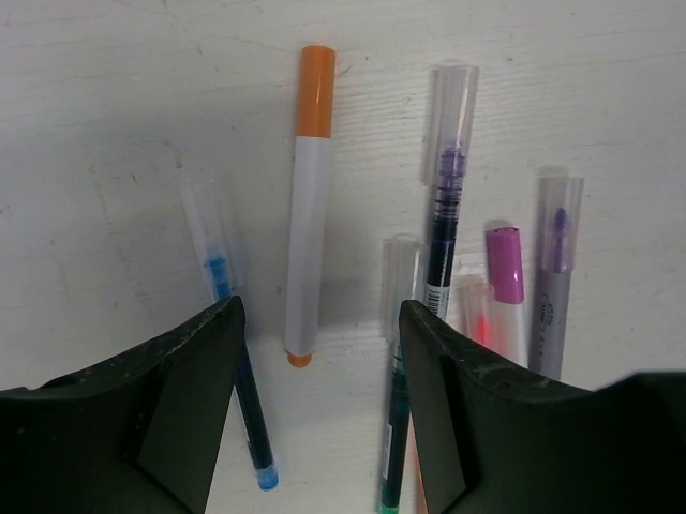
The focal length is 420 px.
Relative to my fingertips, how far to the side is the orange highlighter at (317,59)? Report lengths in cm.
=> 0.1 to the left
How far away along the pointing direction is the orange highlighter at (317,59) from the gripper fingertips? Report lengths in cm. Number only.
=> 6.6
